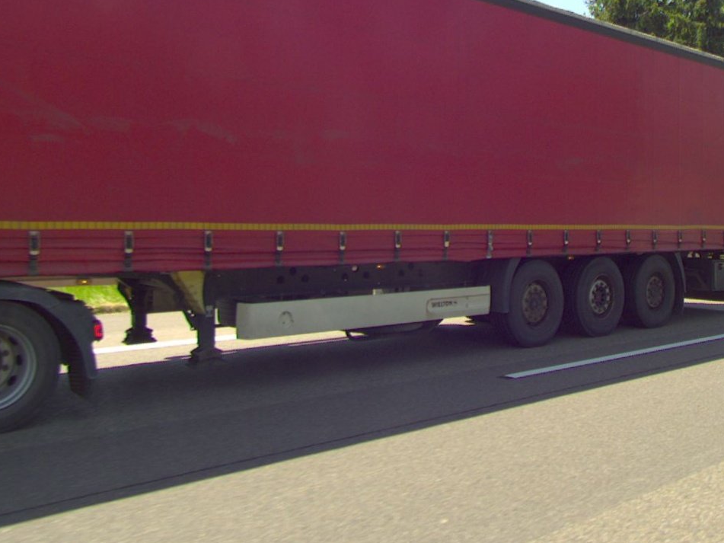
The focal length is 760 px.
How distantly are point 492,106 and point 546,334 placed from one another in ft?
9.01

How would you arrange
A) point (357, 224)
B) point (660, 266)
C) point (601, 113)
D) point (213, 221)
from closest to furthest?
point (213, 221)
point (357, 224)
point (601, 113)
point (660, 266)

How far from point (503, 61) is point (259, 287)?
3.73m

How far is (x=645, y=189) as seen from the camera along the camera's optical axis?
10.1 metres

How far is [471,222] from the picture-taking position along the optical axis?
26.5 feet

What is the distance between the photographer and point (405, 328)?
8027 mm

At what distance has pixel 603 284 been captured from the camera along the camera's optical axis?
9.62 metres

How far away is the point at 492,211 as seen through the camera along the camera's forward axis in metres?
8.30

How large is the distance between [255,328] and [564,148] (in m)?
4.39

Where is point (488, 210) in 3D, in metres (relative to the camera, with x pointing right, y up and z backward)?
(1.41, 0.65, -8.28)

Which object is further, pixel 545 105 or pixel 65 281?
pixel 545 105

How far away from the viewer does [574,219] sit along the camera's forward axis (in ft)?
30.1

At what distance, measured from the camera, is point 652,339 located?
9183mm

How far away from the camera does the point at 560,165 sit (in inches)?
353

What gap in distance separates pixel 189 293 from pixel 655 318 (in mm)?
6408

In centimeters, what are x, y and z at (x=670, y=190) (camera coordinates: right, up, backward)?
(442, 111, -1043)

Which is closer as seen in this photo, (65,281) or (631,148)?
(65,281)

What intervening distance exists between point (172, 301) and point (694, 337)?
6276mm

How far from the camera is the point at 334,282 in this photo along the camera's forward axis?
770 centimetres

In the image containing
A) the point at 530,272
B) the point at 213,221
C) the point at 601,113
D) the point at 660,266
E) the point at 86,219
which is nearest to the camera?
the point at 86,219

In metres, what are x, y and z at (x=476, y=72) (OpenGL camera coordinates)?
(1.25, 2.08, -8.06)

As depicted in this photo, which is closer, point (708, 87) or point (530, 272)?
point (530, 272)

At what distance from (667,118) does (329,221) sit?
5.92 metres
